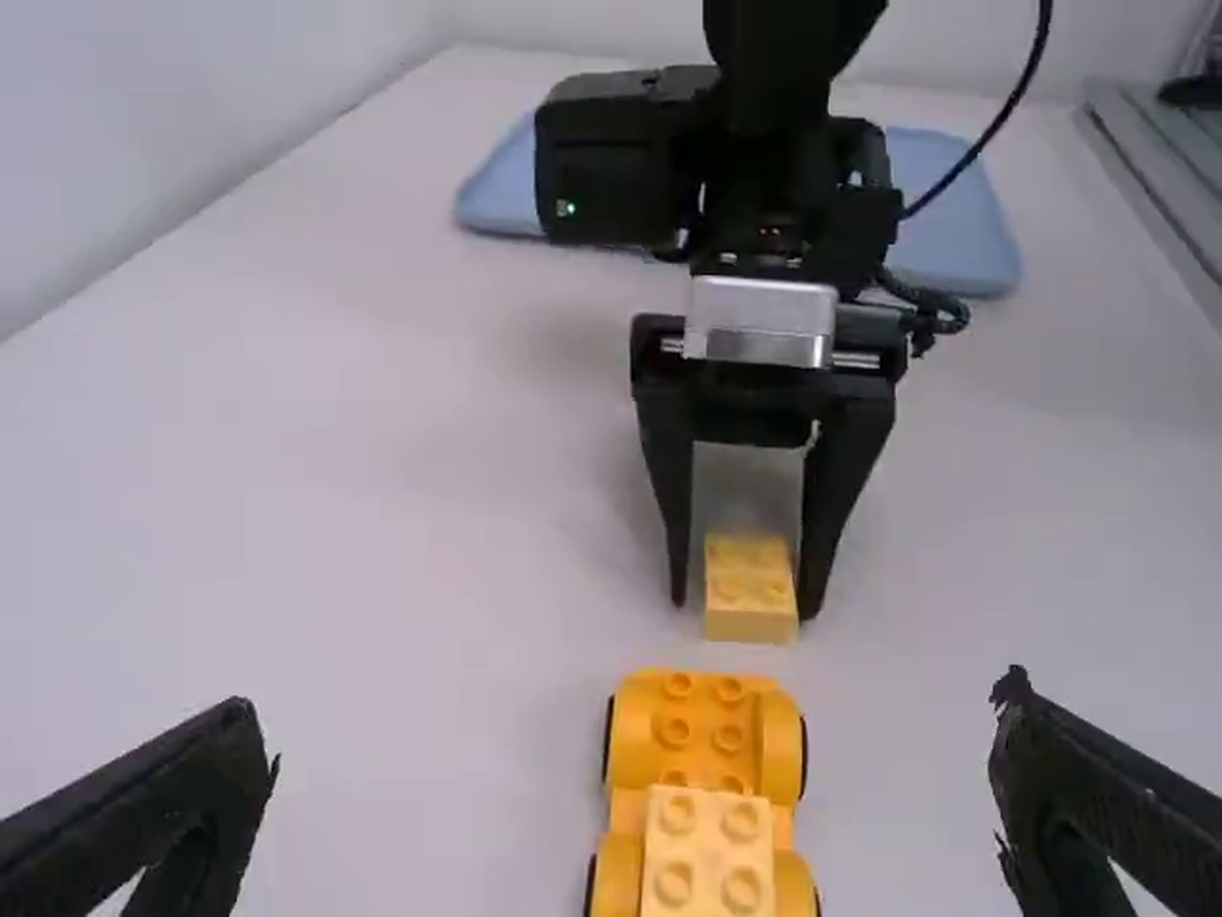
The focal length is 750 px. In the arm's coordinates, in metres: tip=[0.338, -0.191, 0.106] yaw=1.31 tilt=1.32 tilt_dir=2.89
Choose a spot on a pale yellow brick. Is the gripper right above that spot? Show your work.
Pale yellow brick: pixel (711, 849)
Going straight down, the gripper lands: below the picture
Error right in the picture ~ 0.018 m
Error up in the picture ~ 0.029 m
Picture right, in the arm's axes = (cos(yaw), sin(yaw)) = (cos(1.31), sin(1.31)) = (0.258, 0.966)
Picture up, in the arm's axes = (-sin(yaw), cos(yaw)) = (-0.966, 0.258)
Move = error right * picture right + error up * picture up = 0.018 * (0.258, 0.966) + 0.029 * (-0.966, 0.258) = (-0.023, 0.025) m
Goal = tip + move = (0.338, -0.191) + (-0.023, 0.025) = (0.315, -0.166) m
Distance to move = sqrt((-0.023)**2 + 0.025**2) = 0.034 m
Lined up (within 0.02 m)? 0.034 >= 0.02, so no
